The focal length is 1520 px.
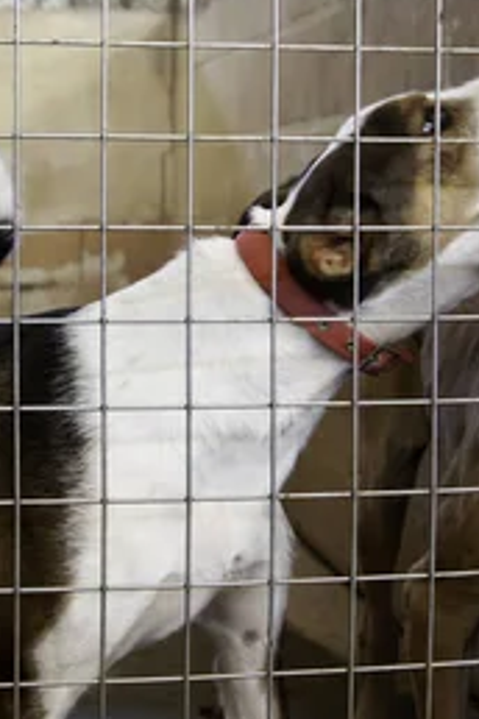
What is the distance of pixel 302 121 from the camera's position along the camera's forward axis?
4812 millimetres

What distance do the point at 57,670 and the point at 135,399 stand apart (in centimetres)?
39

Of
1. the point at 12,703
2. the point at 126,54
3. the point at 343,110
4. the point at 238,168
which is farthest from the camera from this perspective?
the point at 126,54

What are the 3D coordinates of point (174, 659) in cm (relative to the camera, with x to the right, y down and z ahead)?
(-19, 84, 436)

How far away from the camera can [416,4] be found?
379cm

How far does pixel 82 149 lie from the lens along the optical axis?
711cm

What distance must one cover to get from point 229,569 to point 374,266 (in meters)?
0.49

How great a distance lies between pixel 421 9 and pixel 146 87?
3.77 metres

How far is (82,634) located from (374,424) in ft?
5.02

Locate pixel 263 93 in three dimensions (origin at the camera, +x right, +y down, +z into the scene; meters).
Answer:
(0.09, -1.01, 5.73)

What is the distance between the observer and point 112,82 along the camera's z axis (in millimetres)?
7286

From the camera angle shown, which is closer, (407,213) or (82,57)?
(407,213)

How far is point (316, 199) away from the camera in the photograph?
216 cm

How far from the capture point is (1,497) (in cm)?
231

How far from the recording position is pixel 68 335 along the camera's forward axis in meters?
2.26

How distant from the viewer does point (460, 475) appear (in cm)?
267

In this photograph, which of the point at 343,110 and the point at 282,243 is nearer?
the point at 282,243

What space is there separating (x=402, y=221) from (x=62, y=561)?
67 cm

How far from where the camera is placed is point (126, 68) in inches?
286

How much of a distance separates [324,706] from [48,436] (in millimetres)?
1836

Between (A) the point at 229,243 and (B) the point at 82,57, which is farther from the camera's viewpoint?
(B) the point at 82,57

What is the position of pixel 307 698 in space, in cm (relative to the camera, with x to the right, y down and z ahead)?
(17, 83, 382)

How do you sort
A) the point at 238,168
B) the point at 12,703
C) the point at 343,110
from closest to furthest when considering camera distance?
1. the point at 12,703
2. the point at 343,110
3. the point at 238,168
